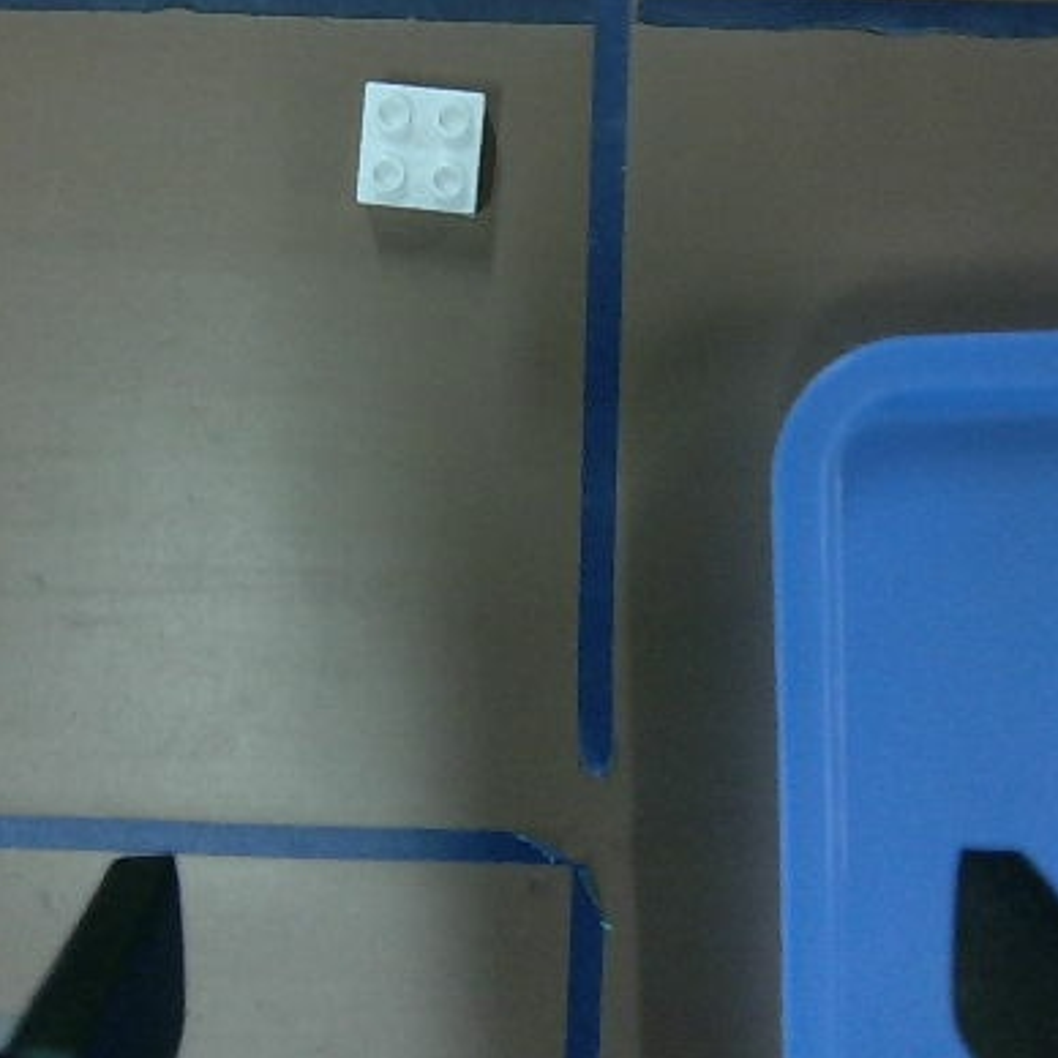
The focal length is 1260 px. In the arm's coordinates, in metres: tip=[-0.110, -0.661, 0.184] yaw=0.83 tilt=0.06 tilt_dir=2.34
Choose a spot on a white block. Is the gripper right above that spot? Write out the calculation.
White block: pixel (418, 132)
Where the gripper would land: (522, 568)
Gap right in the picture ≈ -0.027 m
Gap up in the picture ≈ 0.123 m
Picture right, in the arm's axes = (cos(yaw), sin(yaw)) = (cos(0.83), sin(0.83)) = (0.675, 0.738)
Picture up, in the arm's axes = (-sin(yaw), cos(yaw)) = (-0.738, 0.675)
Move = gap right · picture right + gap up · picture up = -0.027 · (0.675, 0.738) + 0.123 · (-0.738, 0.675) = (-0.109, 0.063) m
Goal = tip + move = (-0.110, -0.661) + (-0.109, 0.063) = (-0.219, -0.598) m
Length of the move = √((-0.109)² + 0.063²) = 0.126 m
Lined up (within 0.02 m)? 0.126 ≥ 0.02, so no
